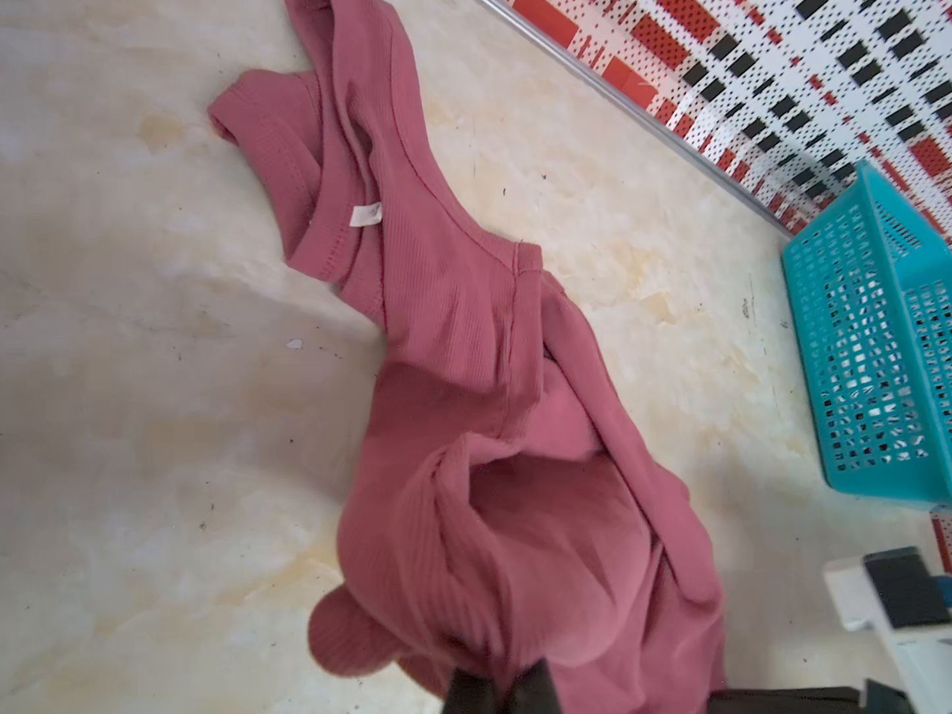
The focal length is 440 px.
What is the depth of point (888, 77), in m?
0.456
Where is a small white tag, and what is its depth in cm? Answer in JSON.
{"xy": [365, 215], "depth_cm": 23.3}
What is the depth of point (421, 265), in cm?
24.3
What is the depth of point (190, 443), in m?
0.181
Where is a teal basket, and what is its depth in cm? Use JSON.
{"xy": [914, 426], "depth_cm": 39.6}
